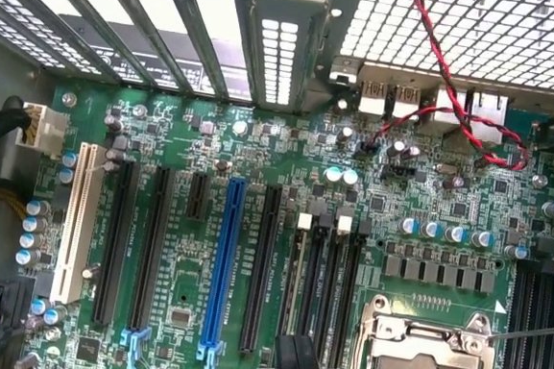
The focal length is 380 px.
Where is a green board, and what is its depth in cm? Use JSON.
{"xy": [287, 150], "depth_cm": 21.5}
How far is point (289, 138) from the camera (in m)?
0.215
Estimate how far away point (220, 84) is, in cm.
19.1
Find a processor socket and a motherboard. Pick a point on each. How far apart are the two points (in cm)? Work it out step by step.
Processor socket: pixel (446, 359), depth ≈ 20.2 cm
Motherboard: pixel (202, 229), depth ≈ 21.3 cm
Difference in the image plane ≈ 15.1 cm
Depth difference = 21.3 - 20.2 = 1.1 cm
Straight-line distance = √(difference in the image plane² + depth difference²) = √(15.1² + 1.1²) = 15.1 cm
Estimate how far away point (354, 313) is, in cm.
20.9
